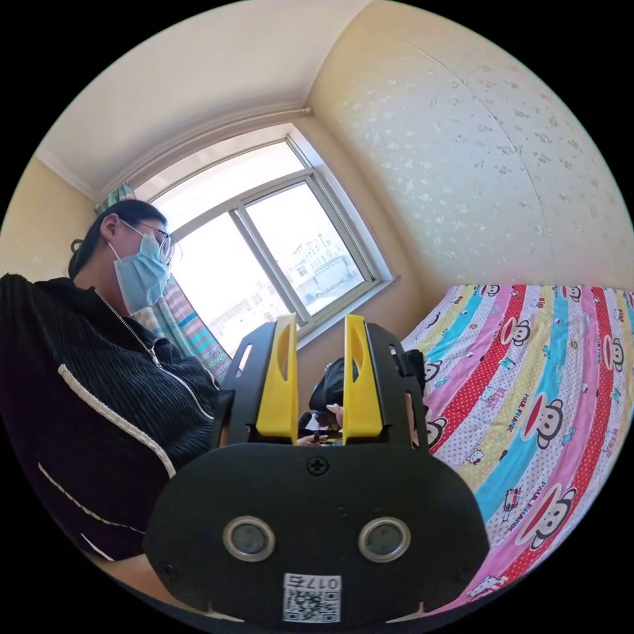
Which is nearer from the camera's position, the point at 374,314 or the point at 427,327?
the point at 427,327

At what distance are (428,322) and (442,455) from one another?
0.884 metres

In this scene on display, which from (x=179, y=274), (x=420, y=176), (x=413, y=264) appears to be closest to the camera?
(x=420, y=176)

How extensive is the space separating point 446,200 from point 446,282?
27.01 inches

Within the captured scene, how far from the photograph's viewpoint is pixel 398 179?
3.628 feet

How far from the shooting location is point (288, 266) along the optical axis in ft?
4.860

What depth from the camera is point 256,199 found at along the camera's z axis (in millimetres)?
1337

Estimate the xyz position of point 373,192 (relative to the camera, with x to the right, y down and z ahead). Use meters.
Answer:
(0.530, -1.182, 1.393)

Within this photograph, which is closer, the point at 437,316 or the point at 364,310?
the point at 437,316

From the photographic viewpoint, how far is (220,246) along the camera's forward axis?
129.8 centimetres

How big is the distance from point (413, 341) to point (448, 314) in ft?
1.107

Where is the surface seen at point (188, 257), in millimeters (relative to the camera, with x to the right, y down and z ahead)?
(-1023, -517, 1227)

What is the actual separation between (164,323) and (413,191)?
199.5cm

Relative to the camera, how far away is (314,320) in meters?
1.527

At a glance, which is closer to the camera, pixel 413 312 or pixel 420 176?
pixel 420 176

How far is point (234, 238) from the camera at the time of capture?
132.4 centimetres

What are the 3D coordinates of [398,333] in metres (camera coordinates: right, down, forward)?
(0.746, 0.104, 1.555)

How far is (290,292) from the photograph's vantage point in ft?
4.851

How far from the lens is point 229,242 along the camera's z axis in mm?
1314

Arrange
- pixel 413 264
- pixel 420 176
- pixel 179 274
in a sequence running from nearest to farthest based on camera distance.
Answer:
pixel 420 176 < pixel 179 274 < pixel 413 264

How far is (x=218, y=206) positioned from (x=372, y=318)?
5.285 ft

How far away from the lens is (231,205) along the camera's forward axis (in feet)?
4.164

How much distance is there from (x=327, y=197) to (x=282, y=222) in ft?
1.648
